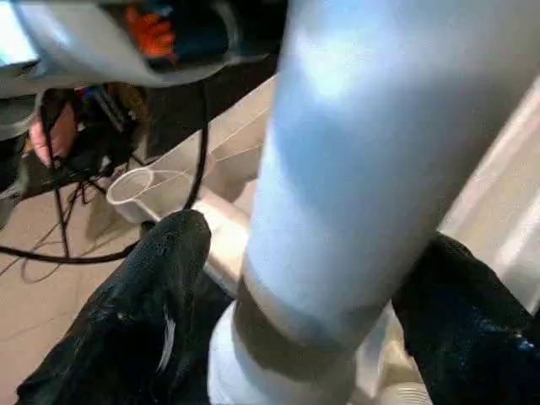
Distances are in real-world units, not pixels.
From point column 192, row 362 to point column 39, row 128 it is 133.5 cm.
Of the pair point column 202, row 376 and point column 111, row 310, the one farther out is point column 202, row 376.
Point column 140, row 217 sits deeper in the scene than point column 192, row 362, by 12.6 cm.
